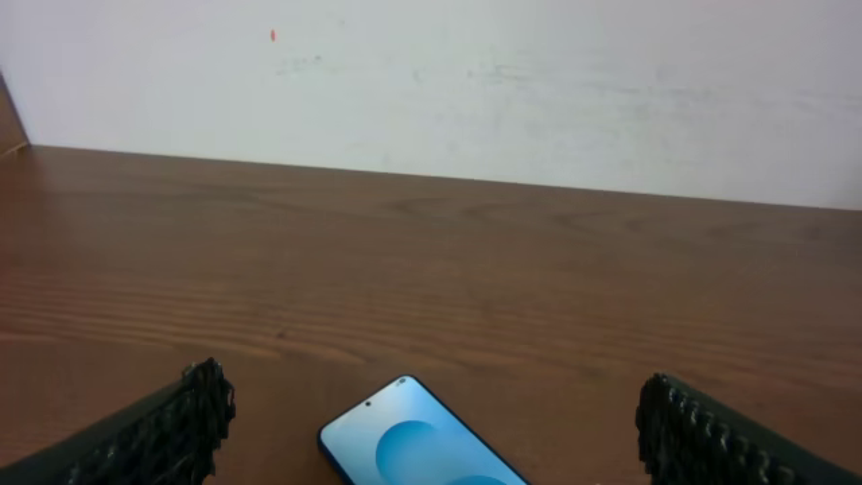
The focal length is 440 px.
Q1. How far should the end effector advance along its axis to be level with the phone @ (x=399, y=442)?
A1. Something like 11 centimetres.

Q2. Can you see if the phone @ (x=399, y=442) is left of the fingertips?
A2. yes

